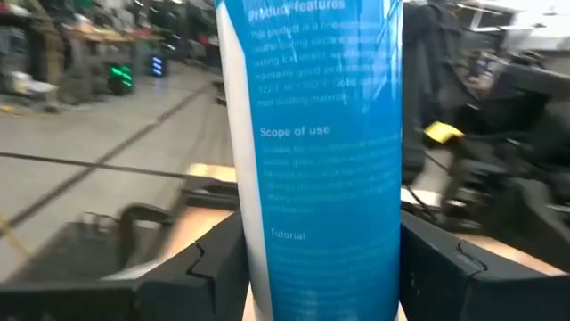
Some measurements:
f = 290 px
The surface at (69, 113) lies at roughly 119.7 inches from the camera.
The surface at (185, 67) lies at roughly 190.9 inches from the camera.
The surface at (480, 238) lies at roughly 21.7 inches from the camera.
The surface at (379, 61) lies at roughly 2.7 inches from the camera.
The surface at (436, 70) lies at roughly 16.6 inches from the camera.
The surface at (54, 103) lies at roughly 119.5 inches from the camera.
